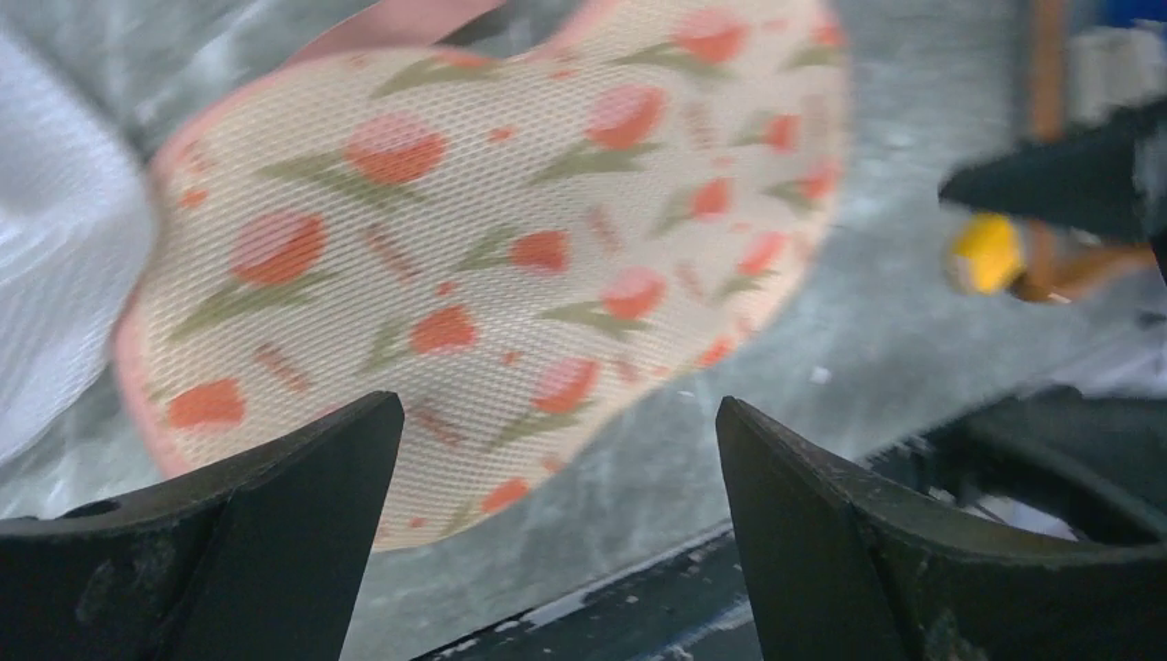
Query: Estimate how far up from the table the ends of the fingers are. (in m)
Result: 0.118 m
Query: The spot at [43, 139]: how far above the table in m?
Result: 0.037 m
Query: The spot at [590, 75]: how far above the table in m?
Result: 0.057 m
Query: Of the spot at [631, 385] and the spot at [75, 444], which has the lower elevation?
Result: The spot at [75, 444]
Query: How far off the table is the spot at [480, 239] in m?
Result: 0.050 m
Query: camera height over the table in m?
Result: 0.247 m
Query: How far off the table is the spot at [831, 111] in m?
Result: 0.043 m
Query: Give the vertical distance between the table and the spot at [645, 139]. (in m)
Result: 0.060 m
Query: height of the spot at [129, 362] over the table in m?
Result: 0.038 m
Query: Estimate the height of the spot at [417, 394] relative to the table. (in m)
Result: 0.041 m
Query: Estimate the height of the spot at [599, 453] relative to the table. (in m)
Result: 0.000 m
